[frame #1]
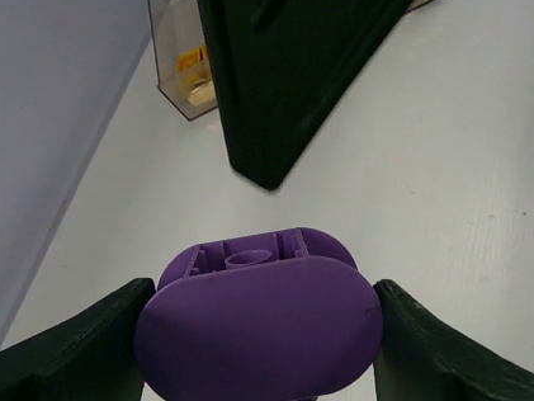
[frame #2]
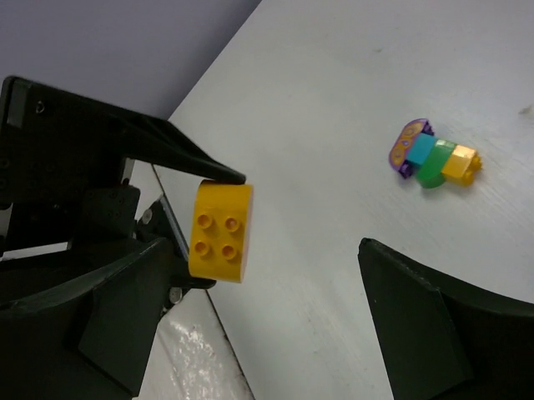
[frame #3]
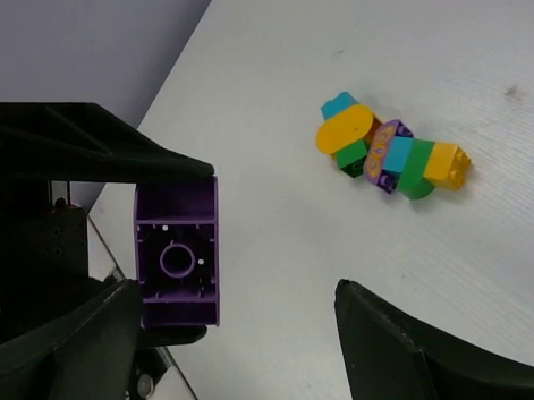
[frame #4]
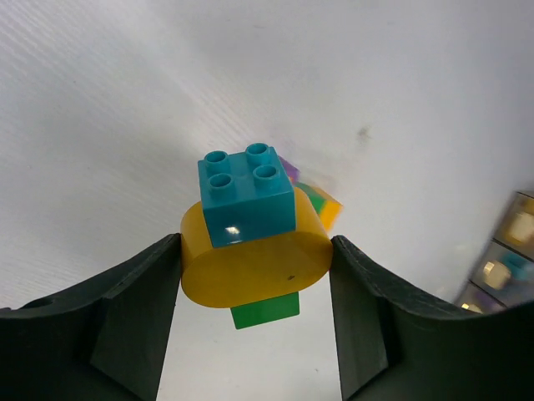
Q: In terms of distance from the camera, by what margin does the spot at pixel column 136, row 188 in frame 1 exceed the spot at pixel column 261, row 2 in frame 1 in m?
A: The spot at pixel column 136, row 188 in frame 1 is farther from the camera than the spot at pixel column 261, row 2 in frame 1 by 0.477 metres.
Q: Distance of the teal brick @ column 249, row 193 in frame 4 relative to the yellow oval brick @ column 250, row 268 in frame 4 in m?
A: The Euclidean distance from the yellow oval brick @ column 250, row 268 in frame 4 to the teal brick @ column 249, row 193 in frame 4 measures 0.035 metres.
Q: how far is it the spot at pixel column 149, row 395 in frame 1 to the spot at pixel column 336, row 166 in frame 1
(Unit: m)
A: The distance of the spot at pixel column 149, row 395 in frame 1 from the spot at pixel column 336, row 166 in frame 1 is about 0.275 metres.
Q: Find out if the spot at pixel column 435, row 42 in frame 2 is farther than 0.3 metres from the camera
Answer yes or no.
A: Yes.
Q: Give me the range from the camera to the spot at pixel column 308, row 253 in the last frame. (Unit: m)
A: By my estimate, the spot at pixel column 308, row 253 in the last frame is 0.128 metres from the camera.
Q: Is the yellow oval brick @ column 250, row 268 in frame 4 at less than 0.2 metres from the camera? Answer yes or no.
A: Yes.
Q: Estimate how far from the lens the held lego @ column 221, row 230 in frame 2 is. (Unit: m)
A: The held lego @ column 221, row 230 in frame 2 has a depth from the camera of 0.192 metres.
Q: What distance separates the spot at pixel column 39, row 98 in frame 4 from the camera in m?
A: From the lens, the spot at pixel column 39, row 98 in frame 4 is about 0.181 metres away.
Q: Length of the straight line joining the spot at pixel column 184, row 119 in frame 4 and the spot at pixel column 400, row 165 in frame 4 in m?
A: The spot at pixel column 184, row 119 in frame 4 and the spot at pixel column 400, row 165 in frame 4 sit about 0.229 metres from each other.
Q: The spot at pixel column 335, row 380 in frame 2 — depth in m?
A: Relative to the camera, the spot at pixel column 335, row 380 in frame 2 sits at a depth of 0.359 metres.
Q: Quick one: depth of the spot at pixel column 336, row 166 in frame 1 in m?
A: Looking through the camera, the spot at pixel column 336, row 166 in frame 1 is about 0.476 metres away.
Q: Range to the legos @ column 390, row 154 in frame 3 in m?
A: The distance between the camera and the legos @ column 390, row 154 in frame 3 comes out to 0.408 metres.
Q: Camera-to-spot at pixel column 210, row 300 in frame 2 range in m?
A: The camera sees the spot at pixel column 210, row 300 in frame 2 at a depth of 0.497 metres.
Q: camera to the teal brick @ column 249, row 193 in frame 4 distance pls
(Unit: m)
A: The teal brick @ column 249, row 193 in frame 4 appears at a camera distance of 0.107 metres.
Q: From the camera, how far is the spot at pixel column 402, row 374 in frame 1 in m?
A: The picture puts the spot at pixel column 402, row 374 in frame 1 at a depth of 0.101 metres.
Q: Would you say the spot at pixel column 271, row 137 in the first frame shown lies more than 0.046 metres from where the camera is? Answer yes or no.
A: Yes.
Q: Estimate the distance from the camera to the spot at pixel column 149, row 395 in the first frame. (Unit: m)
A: The spot at pixel column 149, row 395 in the first frame appears at a camera distance of 0.443 metres.
